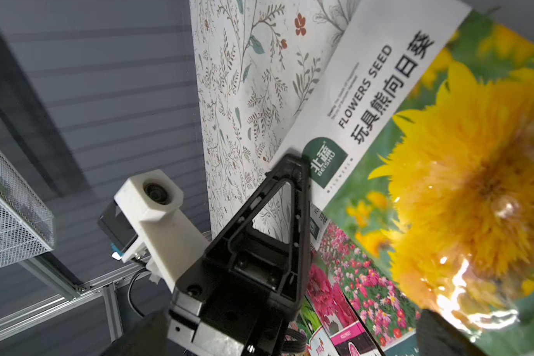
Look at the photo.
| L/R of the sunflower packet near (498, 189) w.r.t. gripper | right |
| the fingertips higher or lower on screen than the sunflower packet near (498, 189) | lower |
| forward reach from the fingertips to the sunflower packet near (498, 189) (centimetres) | 3 |
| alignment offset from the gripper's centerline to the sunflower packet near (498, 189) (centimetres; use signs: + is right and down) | 8, -3 |
